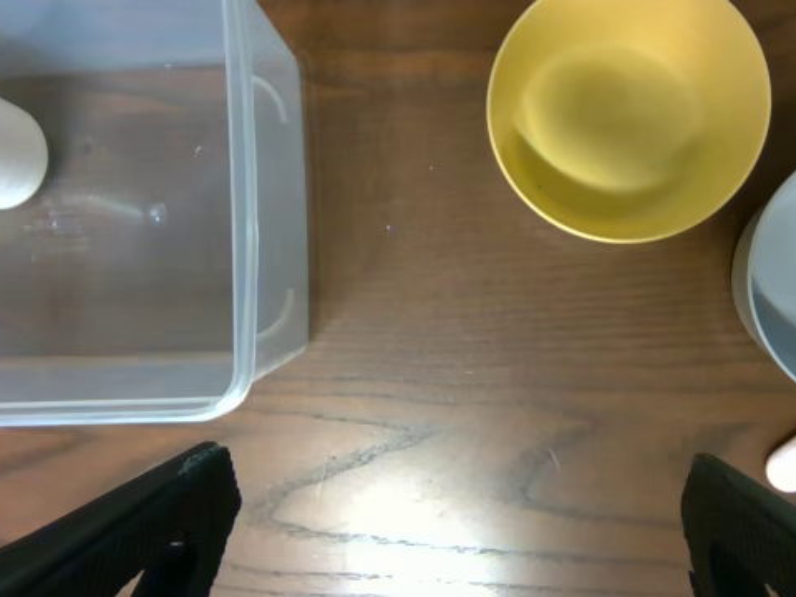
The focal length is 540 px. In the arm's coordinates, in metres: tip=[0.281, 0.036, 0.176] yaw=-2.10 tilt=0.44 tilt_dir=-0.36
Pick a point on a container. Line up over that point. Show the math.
Container: at (118, 291)
Spot straight below the gripper: (481, 366)
Error right in the picture: about -0.201 m
Error up in the picture: about 0.037 m
Picture right, in the arm's axes = (cos(yaw), sin(yaw)) = (cos(-2.10), sin(-2.10)) = (-0.505, -0.863)
Picture up, in the arm's axes = (-sin(yaw), cos(yaw)) = (0.863, -0.505)
Move = error right * picture right + error up * picture up = -0.201 * (-0.505, -0.863) + 0.037 * (0.863, -0.505) = (0.133, 0.155) m
Target = tip + move = (0.281, 0.036) + (0.133, 0.155) = (0.414, 0.191) m
Distance to move = sqrt(0.133^2 + 0.155^2) = 0.204 m
Lined up already (within 0.02 m)? 0.204 >= 0.02, so no
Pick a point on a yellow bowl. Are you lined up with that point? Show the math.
Yellow bowl: at (630, 80)
Spot straight below the gripper: (481, 366)
Error right in the picture: about 0.073 m
Error up in the picture: about 0.146 m
Picture right, in the arm's axes = (cos(yaw), sin(yaw)) = (cos(-2.10), sin(-2.10)) = (-0.505, -0.863)
Picture up, in the arm's axes = (-sin(yaw), cos(yaw)) = (0.863, -0.505)
Move = error right * picture right + error up * picture up = 0.073 * (-0.505, -0.863) + 0.146 * (0.863, -0.505) = (0.089, -0.137) m
Target = tip + move = (0.281, 0.036) + (0.089, -0.137) = (0.370, -0.101) m
Distance to move = sqrt(0.089^2 + (-0.137)^2) = 0.163 m
Lined up (within 0.02 m)? 0.163 >= 0.02, so no
